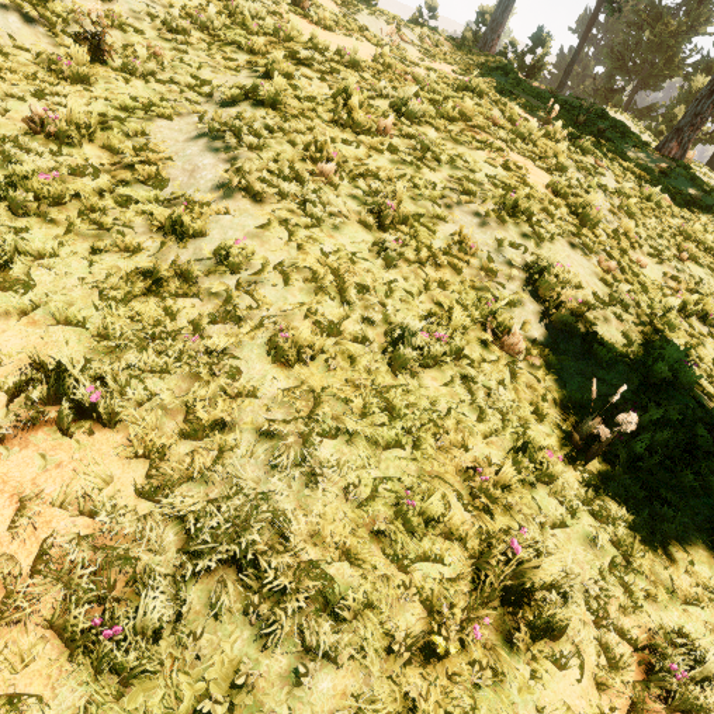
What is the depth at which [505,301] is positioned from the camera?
512 cm

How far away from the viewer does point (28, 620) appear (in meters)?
2.40

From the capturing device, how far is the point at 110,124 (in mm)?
5894

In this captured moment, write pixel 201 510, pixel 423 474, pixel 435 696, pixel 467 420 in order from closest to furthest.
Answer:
pixel 435 696
pixel 201 510
pixel 423 474
pixel 467 420

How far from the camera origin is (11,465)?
9.56ft

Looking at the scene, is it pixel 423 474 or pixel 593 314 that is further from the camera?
pixel 593 314

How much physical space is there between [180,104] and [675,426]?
25.6ft

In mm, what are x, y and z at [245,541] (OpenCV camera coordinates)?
(-685, 1138, 2797)

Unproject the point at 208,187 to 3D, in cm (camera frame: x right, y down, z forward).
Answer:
(-171, -197, 529)

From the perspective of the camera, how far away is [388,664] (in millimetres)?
2532

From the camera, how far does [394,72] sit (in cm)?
1007

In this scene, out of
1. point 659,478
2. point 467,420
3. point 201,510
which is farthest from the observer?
point 659,478

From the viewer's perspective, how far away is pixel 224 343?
380cm

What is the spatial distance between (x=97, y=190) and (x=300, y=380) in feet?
11.2

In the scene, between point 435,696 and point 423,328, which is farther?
point 423,328

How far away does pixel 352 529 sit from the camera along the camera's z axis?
300cm

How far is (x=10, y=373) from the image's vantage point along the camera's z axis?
11.1 ft

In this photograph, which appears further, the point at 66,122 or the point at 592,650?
the point at 66,122

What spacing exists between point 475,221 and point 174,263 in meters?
4.24

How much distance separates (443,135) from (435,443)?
6.59m

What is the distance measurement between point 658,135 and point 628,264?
4485cm

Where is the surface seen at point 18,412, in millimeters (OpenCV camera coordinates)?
(-2318, 380, 3176)

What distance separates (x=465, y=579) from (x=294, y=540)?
46.0 inches
